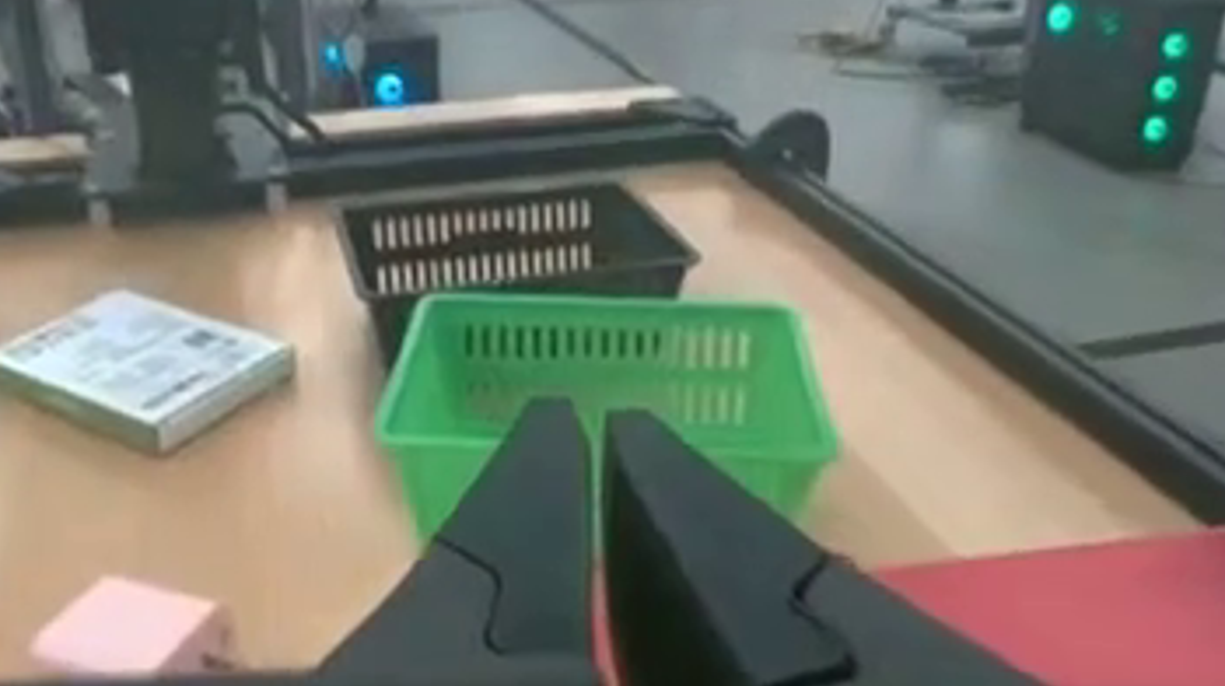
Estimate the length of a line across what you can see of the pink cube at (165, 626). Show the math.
True size ≈ 5.3 cm
Edges: (50, 626), (229, 626)
Size in the image = 229 - 50 = 179 px
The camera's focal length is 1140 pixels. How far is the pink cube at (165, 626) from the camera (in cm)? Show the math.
Depth = focal length * true size / size in the image = 1140 * 5.3 / 179 = 33.8 cm
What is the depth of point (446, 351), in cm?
46.7
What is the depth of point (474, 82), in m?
3.690
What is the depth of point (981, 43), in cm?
412.2
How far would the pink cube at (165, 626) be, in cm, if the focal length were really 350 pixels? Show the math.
Depth = focal length * true size / size in the image = 350 * 5.3 / 179 = 10.4 cm
